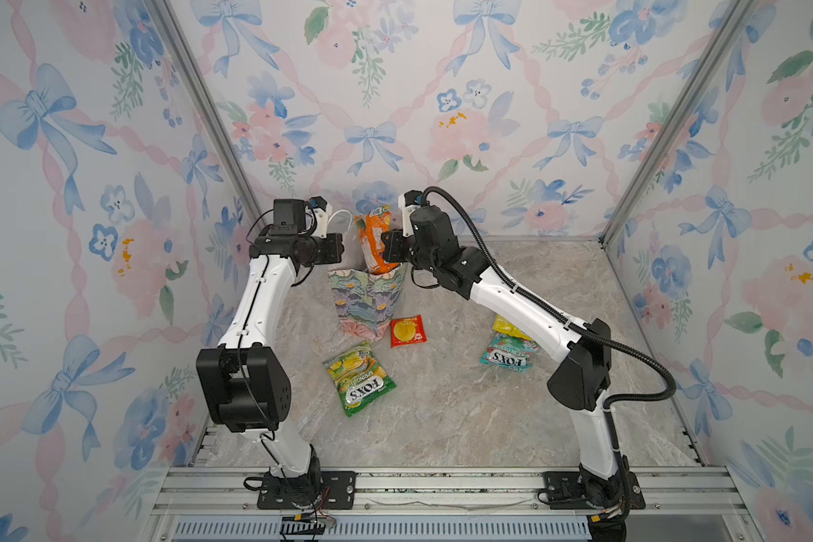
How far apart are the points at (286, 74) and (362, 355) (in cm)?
71.8
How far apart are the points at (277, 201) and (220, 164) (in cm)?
48.2
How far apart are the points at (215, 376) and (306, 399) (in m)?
0.465
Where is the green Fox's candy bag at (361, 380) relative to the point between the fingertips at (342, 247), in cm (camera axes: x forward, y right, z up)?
1.0, 4.4, -33.0
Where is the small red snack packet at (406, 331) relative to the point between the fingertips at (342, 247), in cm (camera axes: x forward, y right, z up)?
11.6, 15.3, -22.5
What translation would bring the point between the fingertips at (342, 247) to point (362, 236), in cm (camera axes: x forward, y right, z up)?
-2.0, 5.1, 2.6
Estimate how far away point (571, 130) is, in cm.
97.7
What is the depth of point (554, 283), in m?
1.118
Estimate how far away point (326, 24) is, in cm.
78.8
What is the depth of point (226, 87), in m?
0.875
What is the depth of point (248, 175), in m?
1.072
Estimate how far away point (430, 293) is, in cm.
109.0
